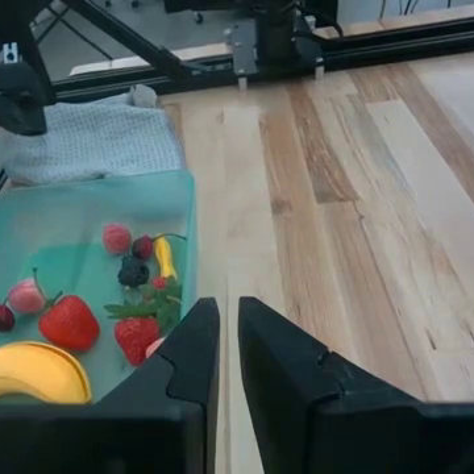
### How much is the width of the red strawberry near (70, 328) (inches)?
About 1.7 in

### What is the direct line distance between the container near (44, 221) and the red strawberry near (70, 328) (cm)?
About 13.7 cm

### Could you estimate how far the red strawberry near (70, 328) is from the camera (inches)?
About 12.5 in

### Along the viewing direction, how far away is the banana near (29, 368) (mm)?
About 292 mm

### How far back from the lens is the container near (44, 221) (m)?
About 0.414 m

